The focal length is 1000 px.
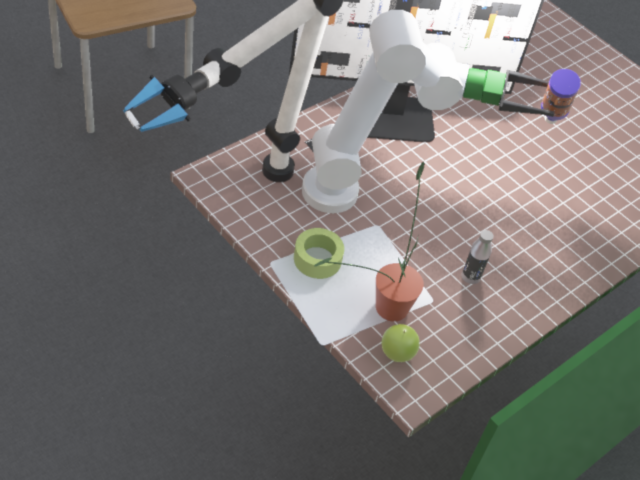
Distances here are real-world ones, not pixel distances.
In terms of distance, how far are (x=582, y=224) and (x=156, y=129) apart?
5.836 feet

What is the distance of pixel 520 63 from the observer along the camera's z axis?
2.56 m

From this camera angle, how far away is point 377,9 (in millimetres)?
2427

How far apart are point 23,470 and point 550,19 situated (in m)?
2.05

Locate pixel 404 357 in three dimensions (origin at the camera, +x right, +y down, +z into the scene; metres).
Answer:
(0.182, 0.253, 2.155)

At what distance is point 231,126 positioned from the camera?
378.1 centimetres

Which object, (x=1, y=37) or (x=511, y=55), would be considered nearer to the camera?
(x=511, y=55)

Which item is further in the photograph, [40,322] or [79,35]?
[79,35]

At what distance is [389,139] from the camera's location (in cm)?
265.0

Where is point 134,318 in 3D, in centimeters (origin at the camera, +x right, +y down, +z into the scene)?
(-58.7, 24.8, 316.7)

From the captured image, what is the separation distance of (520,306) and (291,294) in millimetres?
539

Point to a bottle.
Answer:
[478,258]

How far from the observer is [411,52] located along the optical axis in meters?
2.10

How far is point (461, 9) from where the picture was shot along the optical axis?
7.974 feet

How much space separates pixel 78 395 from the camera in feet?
9.73

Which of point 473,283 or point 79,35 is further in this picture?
point 79,35

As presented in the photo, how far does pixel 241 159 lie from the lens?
2.54 metres

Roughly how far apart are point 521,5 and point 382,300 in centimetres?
81.2
